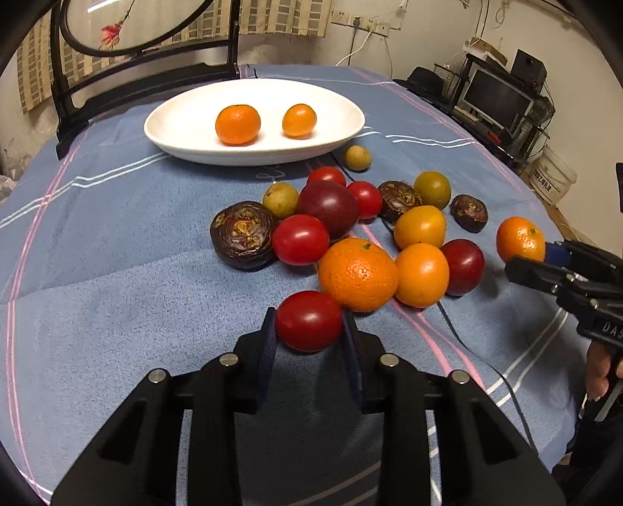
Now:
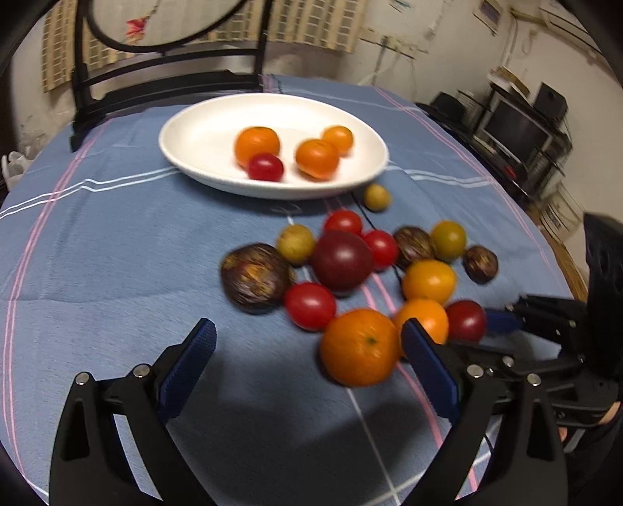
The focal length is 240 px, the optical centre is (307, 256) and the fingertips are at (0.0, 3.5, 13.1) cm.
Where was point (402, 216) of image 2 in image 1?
[384, 173]
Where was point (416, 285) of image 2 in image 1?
[407, 230]
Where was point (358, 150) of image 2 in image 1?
[336, 115]
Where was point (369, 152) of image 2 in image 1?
[346, 117]
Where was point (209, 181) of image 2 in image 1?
[194, 155]
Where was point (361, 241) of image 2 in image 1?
[345, 190]
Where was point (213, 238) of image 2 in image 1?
[201, 207]
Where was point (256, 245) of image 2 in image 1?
[243, 202]
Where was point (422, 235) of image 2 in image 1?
[406, 188]
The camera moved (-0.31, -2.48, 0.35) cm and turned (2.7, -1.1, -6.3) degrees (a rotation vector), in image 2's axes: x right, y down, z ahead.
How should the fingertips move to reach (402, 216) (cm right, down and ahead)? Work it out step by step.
Same point in image 1: (384, 173)
Lens distortion: too large to triangulate
Estimated depth ≈ 22.6 cm
Right of the camera ≈ 9.5 cm
Down from the camera ≈ -4.0 cm
From the fingertips = (right, down, depth) - fingertips = (9.5, -4.0, 22.6) - (0.0, 3.5, 13.1) = (9.5, -7.5, 9.5) cm
Would closing now pinch that exact spot? no
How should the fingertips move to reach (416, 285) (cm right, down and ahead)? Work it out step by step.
Same point in image 1: (407, 230)
Lens distortion: too large to triangulate
Estimated depth ≈ 15.0 cm
Right of the camera ≈ 7.4 cm
Down from the camera ≈ 1.9 cm
From the fingertips = (right, down, depth) - fingertips = (7.4, 1.9, 15.0) - (0.0, 3.5, 13.1) = (7.4, -1.6, 1.9) cm
Would closing now pinch that exact spot? no
